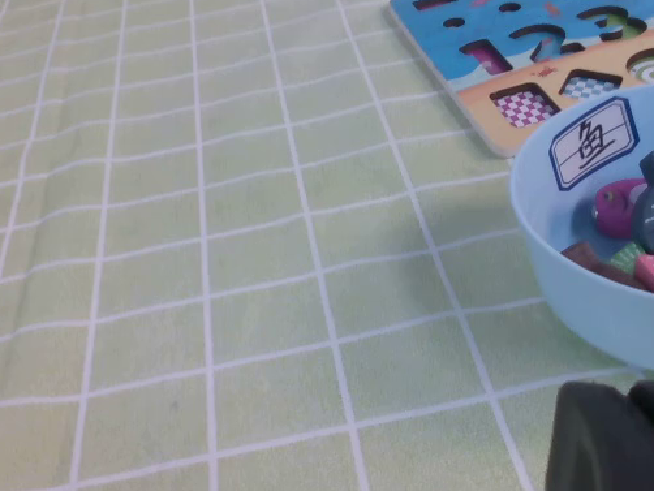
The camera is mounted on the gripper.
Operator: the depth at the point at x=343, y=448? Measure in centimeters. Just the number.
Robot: 26.5
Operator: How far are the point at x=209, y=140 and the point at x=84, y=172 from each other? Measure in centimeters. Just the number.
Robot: 6.8
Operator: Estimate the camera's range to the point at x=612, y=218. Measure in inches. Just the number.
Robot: 12.4
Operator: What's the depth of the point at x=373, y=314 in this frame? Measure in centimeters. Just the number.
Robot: 31.0
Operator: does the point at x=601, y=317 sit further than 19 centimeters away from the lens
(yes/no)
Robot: Yes.
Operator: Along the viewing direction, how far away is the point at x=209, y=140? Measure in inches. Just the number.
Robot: 17.0
